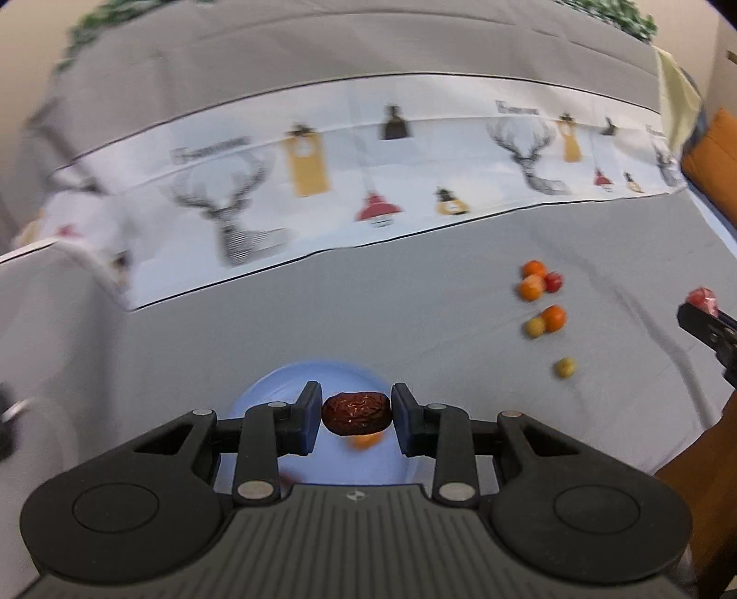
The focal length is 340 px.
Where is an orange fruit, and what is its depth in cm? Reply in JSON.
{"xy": [530, 288], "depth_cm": 44.3}
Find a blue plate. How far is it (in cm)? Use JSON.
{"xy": [334, 462], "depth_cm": 32.3}
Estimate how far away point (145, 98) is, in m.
0.398
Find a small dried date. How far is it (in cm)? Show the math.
Position in the image: (364, 413)
Opposite edges: (355, 393), (358, 435)
Span in pixels = √((358 − 355)² + (435 − 393)²) = 42 px
True span ≈ 1.8 cm
Depth = focal length × true span / span in pixels = 340 × 1.8 / 42 = 14.6 cm
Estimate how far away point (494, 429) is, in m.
0.096
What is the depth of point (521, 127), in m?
0.589
